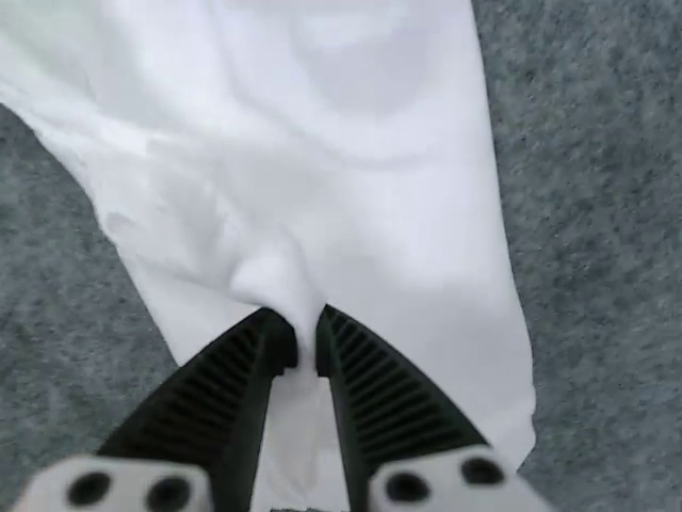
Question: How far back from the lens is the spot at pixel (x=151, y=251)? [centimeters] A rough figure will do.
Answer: roughly 15 cm

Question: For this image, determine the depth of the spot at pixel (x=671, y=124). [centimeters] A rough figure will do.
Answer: roughly 16 cm

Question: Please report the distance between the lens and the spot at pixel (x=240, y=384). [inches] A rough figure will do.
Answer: roughly 4 in

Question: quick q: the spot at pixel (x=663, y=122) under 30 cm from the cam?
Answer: yes

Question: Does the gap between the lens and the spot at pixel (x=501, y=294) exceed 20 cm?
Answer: no

